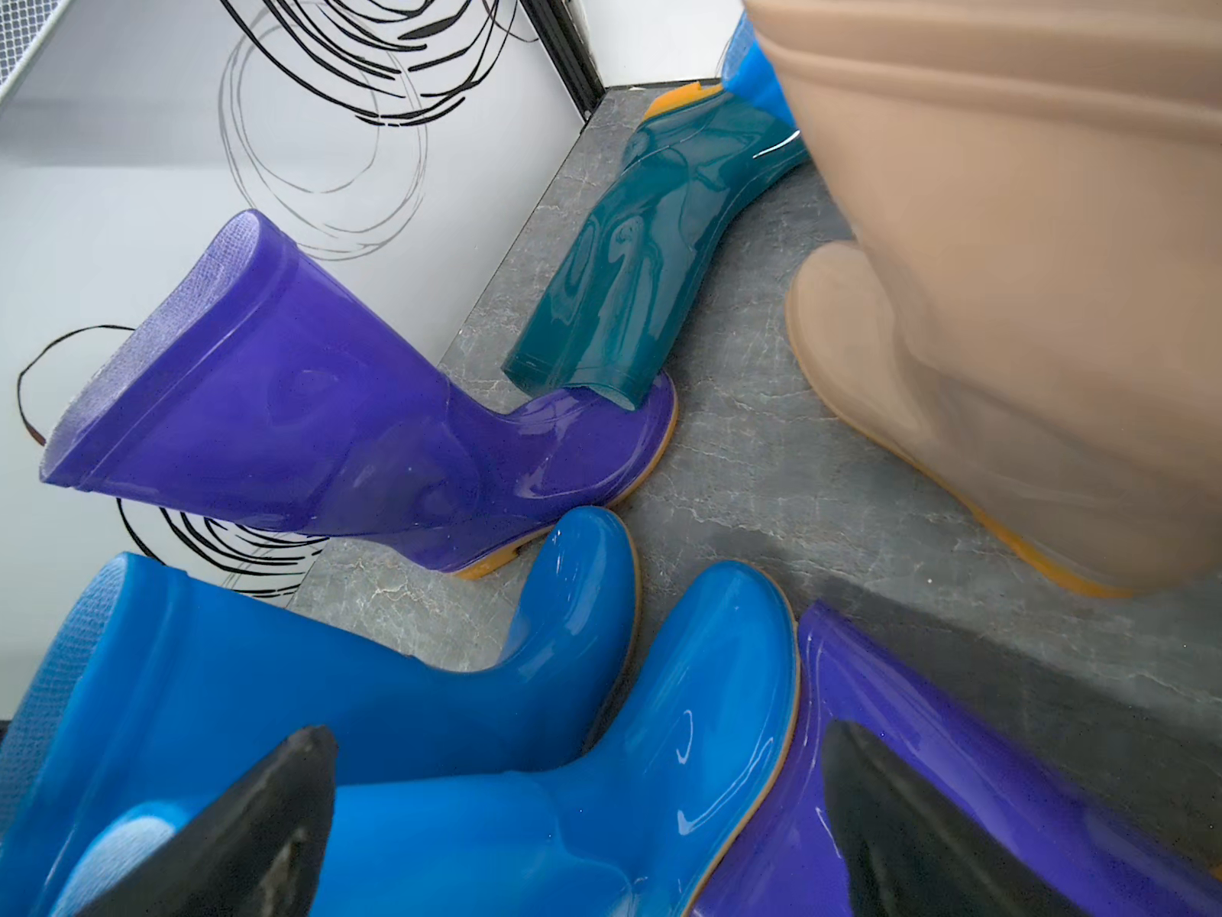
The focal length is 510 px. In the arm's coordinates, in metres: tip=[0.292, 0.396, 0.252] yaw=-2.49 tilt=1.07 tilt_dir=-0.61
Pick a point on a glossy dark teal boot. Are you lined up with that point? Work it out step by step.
Glossy dark teal boot: at (709, 150)
Where the gripper would land if lowered vertically: (777, 765)
Error right in the image ≈ 0.024 m (measured in the arm's xy plane; from this camera angle, the point appears left of the landing spot)
Error up in the image ≈ 0.378 m
Image right, in the arm's axes = (cos(yaw), sin(yaw)) = (cos(-2.49), sin(-2.49)) = (-0.795, -0.606)
Image up, in the arm's axes = (-sin(yaw), cos(yaw)) = (0.606, -0.795)
Move = error right * image right + error up * image up = 0.024 * (-0.795, -0.606) + 0.378 * (0.606, -0.795) = (0.210, -0.315) m
New position = tip + move = (0.292, 0.396) + (0.210, -0.315) = (0.502, 0.081) m
Length of the move = sqrt(0.210^2 + (-0.315)^2) = 0.379 m
Lined up (within 0.02 m)? 0.379 >= 0.02, so no
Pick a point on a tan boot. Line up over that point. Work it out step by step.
Tan boot: at (1065, 332)
Where the gripper would land if lowered vertically: (777, 765)
Error right in the image ≈ 0.108 m
Error up in the image ≈ 0.085 m
Image right, in the arm's axes = (cos(yaw), sin(yaw)) = (cos(-2.49), sin(-2.49)) = (-0.795, -0.606)
Image up, in the arm's axes = (-sin(yaw), cos(yaw)) = (0.606, -0.795)
Move = error right * image right + error up * image up = 0.108 * (-0.795, -0.606) + 0.085 * (0.606, -0.795) = (-0.034, -0.133) m
New position = tip + move = (0.292, 0.396) + (-0.034, -0.133) = (0.258, 0.263) m
Length of the move = sqrt((-0.034)^2 + (-0.133)^2) = 0.137 m
Lined up before moving (within 0.02 m)? 0.137 >= 0.02, so no
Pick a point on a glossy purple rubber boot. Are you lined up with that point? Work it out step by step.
Glossy purple rubber boot: at (266, 412)
Where the gripper would land if lowered vertically: (777, 765)
Error right in the image ≈ -0.182 m
Error up in the image ≈ 0.136 m
Image right, in the arm's axes = (cos(yaw), sin(yaw)) = (cos(-2.49), sin(-2.49)) = (-0.795, -0.606)
Image up, in the arm's axes = (-sin(yaw), cos(yaw)) = (0.606, -0.795)
Move = error right * image right + error up * image up = -0.182 * (-0.795, -0.606) + 0.136 * (0.606, -0.795) = (0.227, 0.002) m
New position = tip + move = (0.292, 0.396) + (0.227, 0.002) = (0.519, 0.398) m
Length of the move = sqrt(0.227^2 + 0.002^2) = 0.227 m
Lined up (within 0.02 m)? 0.227 >= 0.02, so no
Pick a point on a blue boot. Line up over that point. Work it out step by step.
Blue boot: at (179, 679)
Where the gripper would land if lowered vertically: (777, 765)
Error right in the image ≈ -0.134 m
Error up in the image ≈ 0.018 m
Image right, in the arm's axes = (cos(yaw), sin(yaw)) = (cos(-2.49), sin(-2.49)) = (-0.795, -0.606)
Image up, in the arm's axes = (-sin(yaw), cos(yaw)) = (0.606, -0.795)
Move = error right * image right + error up * image up = -0.134 * (-0.795, -0.606) + 0.018 * (0.606, -0.795) = (0.117, 0.067) m
New position = tip + move = (0.292, 0.396) + (0.117, 0.067) = (0.409, 0.463) m
Length of the move = sqrt(0.117^2 + 0.067^2) = 0.135 m
Lined up before moving (within 0.02 m)? 0.135 >= 0.02, so no
